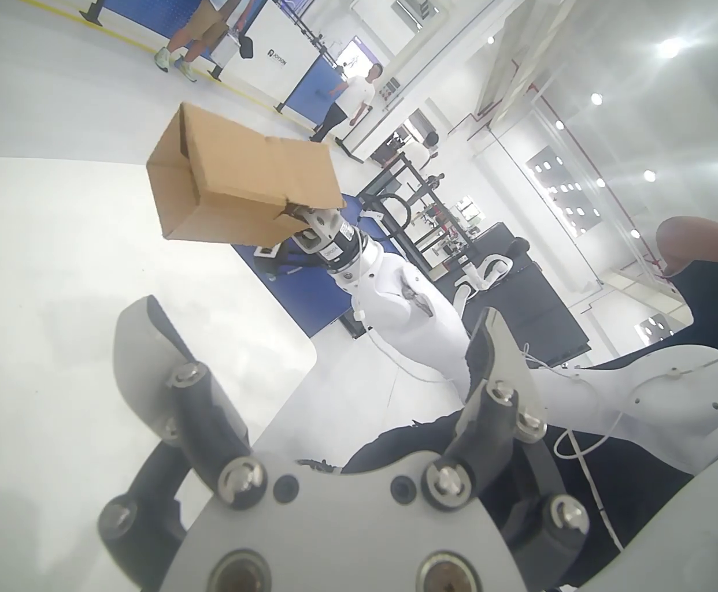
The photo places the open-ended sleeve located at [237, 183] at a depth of 19 cm.
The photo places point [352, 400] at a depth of 173 cm.
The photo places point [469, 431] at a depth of 7 cm.
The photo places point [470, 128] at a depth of 661 cm.
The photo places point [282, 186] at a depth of 23 cm.
